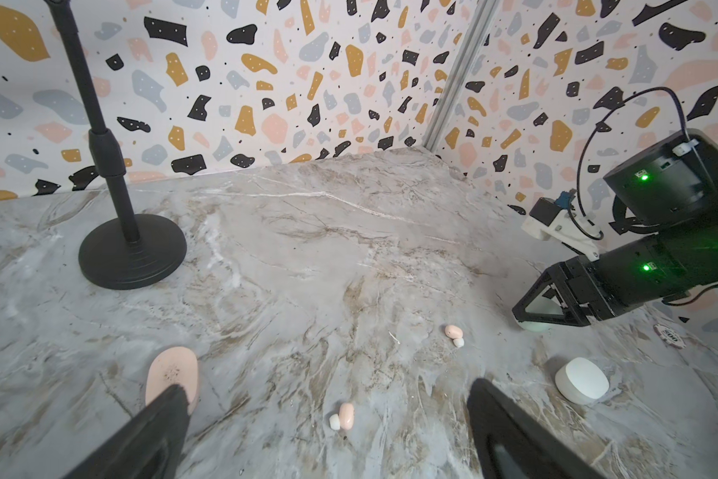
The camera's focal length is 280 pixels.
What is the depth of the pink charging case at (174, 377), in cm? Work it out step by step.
Actual size ≈ 4.5 cm
Opposite edges: (148, 372), (198, 383)
Apparent size = √((198 - 148)² + (383 - 372)²) = 51 px
Depth = focal length × actual size / apparent size = 280 × 4.5 / 51 = 24.7 cm
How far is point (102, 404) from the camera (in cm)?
24.8
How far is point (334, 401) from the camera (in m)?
0.289
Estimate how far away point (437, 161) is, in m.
0.769
